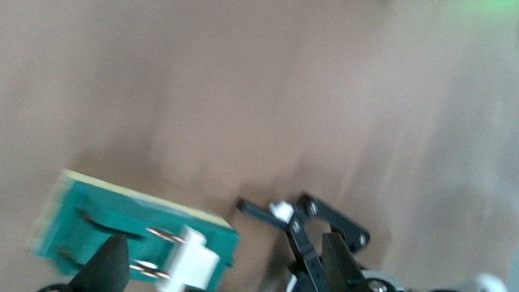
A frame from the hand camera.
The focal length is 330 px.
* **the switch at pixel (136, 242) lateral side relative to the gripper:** left
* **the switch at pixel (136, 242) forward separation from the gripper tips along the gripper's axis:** 1.4 cm
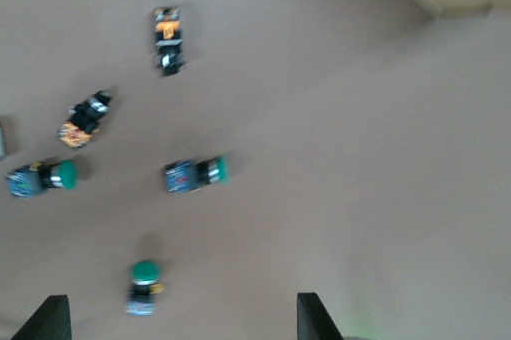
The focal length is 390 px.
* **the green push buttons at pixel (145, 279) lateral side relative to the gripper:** left
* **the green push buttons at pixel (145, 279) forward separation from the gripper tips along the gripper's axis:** 36.7 cm
